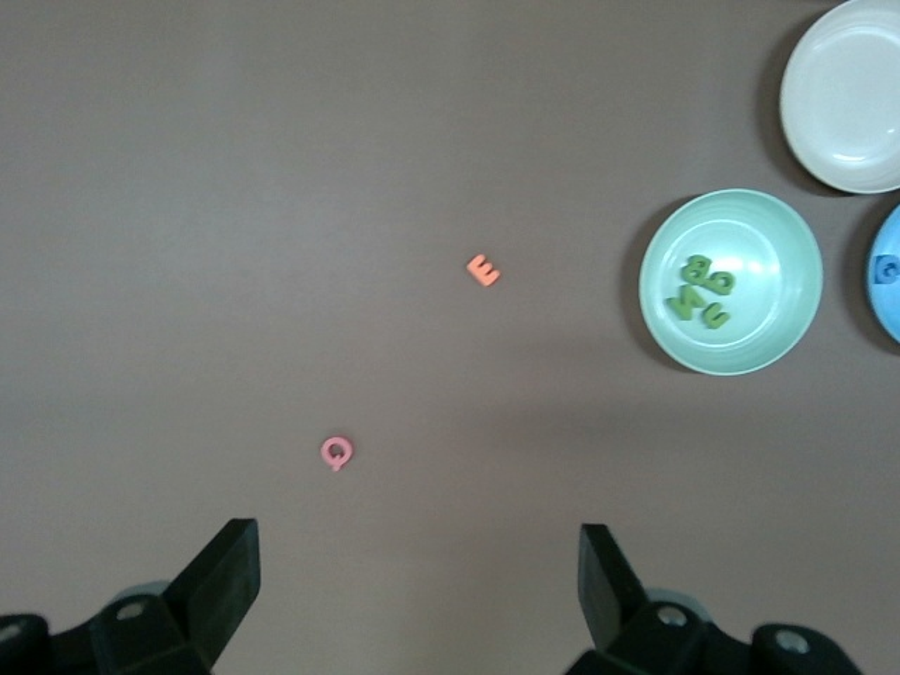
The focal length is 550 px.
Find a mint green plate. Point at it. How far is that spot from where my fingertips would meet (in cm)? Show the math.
Where the fingertips would meet: at (420, 549), depth ≈ 16.4 cm
Mint green plate: at (733, 263), depth ≈ 59.8 cm
Ahead = object depth − fingertip depth = 59.8 − 16.4 = 43.4 cm
Right of the fingertips ≈ 31.8 cm
Down from the fingertips ≈ -15.1 cm
Straight-line distance = √(ahead² + right² + down²) = √(43.4² + 31.8² + (-15.1)²) = 55.9 cm
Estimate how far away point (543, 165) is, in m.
0.585
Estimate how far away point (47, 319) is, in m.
0.586
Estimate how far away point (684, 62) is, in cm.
57.8
